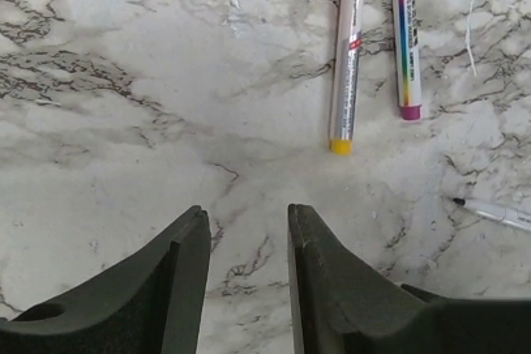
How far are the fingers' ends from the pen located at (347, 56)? The fingertips are 0.110m from the pen located at (347, 56).
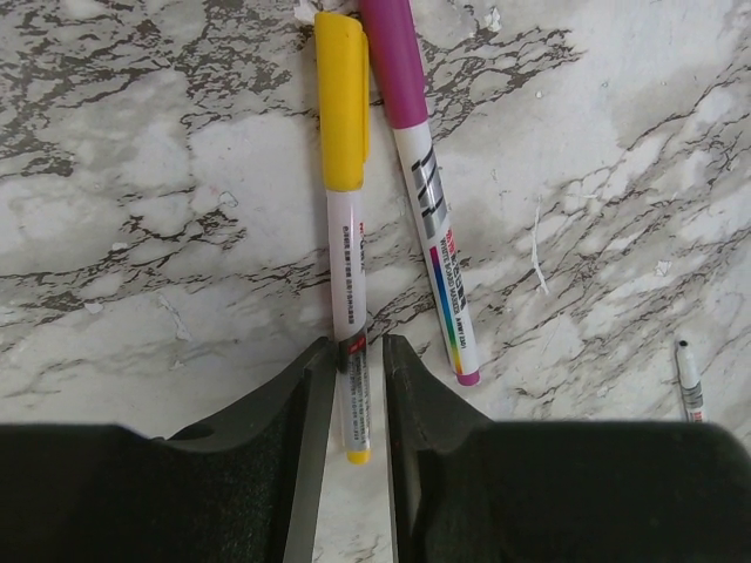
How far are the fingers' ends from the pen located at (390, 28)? The fingertips are 0.091m from the pen located at (390, 28).
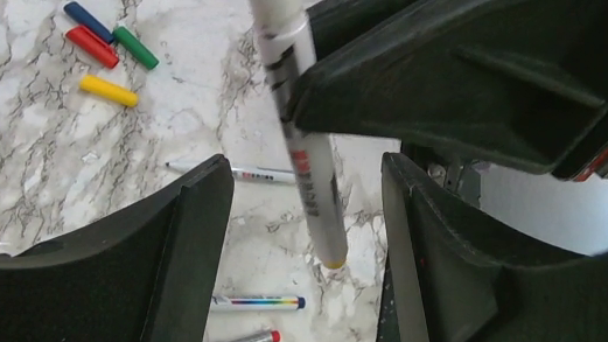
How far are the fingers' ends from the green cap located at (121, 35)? The fingertips are 0.281m from the green cap located at (121, 35).
